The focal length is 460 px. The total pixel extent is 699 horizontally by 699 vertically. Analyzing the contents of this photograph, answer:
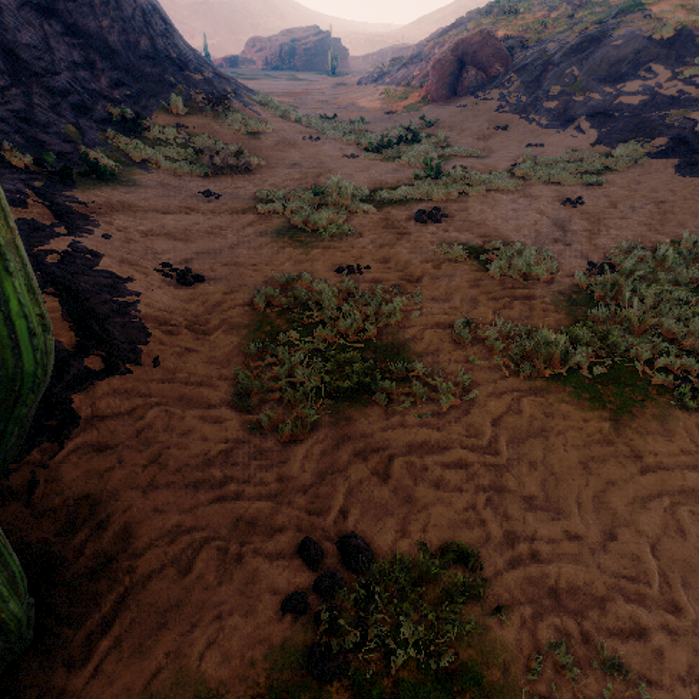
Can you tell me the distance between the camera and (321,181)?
10849mm

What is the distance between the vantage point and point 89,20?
1329 centimetres

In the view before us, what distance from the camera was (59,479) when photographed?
10.1 ft

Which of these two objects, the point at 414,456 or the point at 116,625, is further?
the point at 414,456

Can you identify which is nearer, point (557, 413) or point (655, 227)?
point (557, 413)

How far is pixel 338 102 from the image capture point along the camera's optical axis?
86.5 feet

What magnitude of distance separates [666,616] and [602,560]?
40 cm

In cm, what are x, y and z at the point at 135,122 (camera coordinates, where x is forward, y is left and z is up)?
(1120, 503, 537)

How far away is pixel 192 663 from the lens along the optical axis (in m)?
2.28

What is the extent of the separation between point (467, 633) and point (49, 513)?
255 centimetres

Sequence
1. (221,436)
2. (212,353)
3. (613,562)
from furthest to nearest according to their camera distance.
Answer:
(212,353) → (221,436) → (613,562)

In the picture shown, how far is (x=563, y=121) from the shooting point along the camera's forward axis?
1493 centimetres

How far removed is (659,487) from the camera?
10.4 ft

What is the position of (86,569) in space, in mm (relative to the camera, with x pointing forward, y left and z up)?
(2685, 1480, -1245)

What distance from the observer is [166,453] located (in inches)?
135

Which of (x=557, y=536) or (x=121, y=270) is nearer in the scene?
(x=557, y=536)

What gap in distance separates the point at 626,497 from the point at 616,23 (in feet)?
72.2

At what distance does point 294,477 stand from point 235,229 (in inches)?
223

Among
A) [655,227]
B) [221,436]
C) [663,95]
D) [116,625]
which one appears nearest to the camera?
[116,625]

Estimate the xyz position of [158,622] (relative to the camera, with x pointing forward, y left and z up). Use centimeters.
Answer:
(247, 100, -144)

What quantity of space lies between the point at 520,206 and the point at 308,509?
8177 mm

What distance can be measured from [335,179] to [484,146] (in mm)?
7528

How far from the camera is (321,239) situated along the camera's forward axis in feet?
24.5
